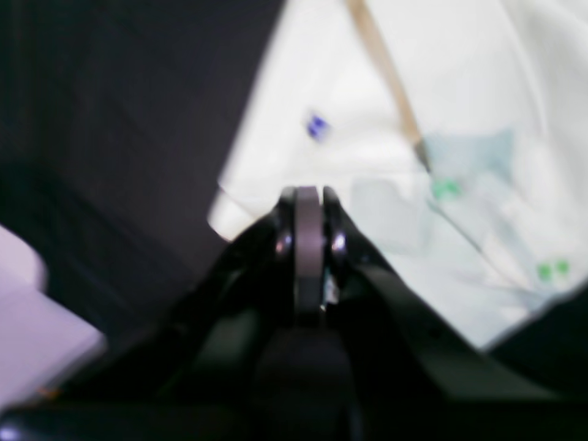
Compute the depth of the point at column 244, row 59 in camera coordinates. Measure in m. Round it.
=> 0.22m or so.
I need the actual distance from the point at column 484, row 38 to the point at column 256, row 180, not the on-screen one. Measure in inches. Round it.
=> ~7in
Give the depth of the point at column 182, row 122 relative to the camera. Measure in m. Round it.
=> It's roughly 0.26m from the lens.
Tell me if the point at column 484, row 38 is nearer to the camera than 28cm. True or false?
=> True.
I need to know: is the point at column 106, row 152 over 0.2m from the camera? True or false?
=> True.
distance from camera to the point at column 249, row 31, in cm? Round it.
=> Close to 21cm.
